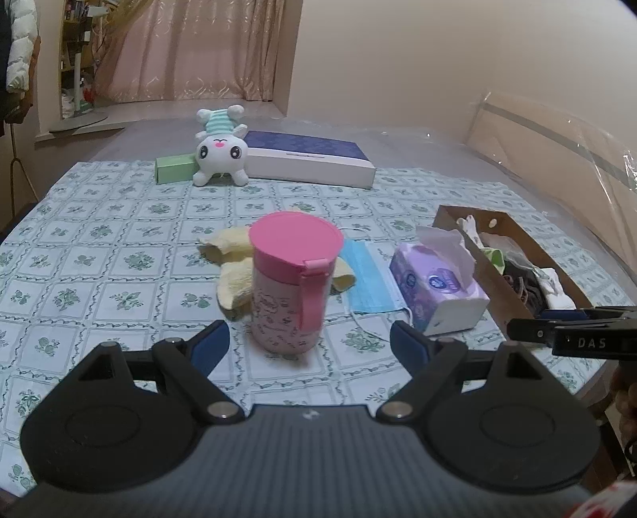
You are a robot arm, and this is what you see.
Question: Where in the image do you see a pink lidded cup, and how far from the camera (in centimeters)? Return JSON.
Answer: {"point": [292, 287], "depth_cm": 27.2}

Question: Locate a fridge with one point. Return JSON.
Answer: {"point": null}

